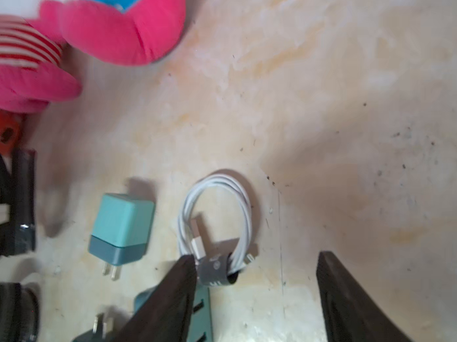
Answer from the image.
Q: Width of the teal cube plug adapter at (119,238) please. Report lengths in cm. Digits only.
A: 4.5
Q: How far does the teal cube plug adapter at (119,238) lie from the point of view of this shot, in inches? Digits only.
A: 6.7
